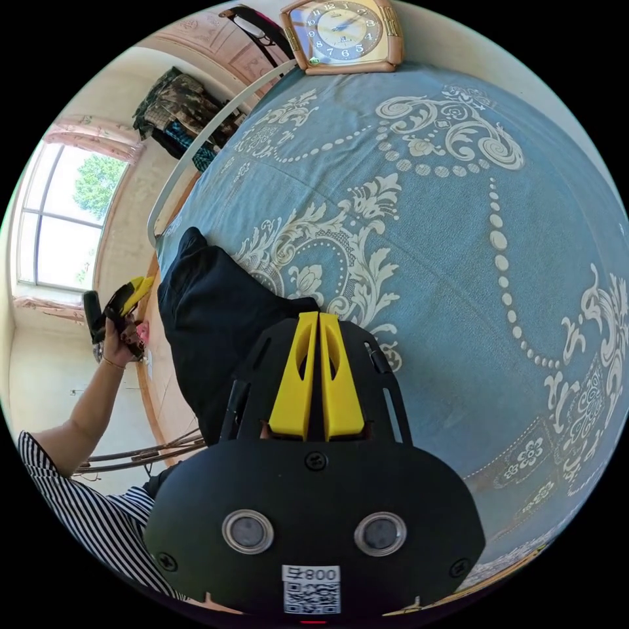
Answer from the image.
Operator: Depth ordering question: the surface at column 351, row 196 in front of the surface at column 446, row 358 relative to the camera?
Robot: No.
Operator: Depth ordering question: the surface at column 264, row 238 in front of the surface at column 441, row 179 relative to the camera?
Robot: No.
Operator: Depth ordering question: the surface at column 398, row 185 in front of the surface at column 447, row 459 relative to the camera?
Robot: No.
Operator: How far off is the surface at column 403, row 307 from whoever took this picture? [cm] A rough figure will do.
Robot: 13 centimetres.
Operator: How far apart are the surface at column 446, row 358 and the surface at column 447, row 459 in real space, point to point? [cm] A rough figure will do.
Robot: 8 centimetres.
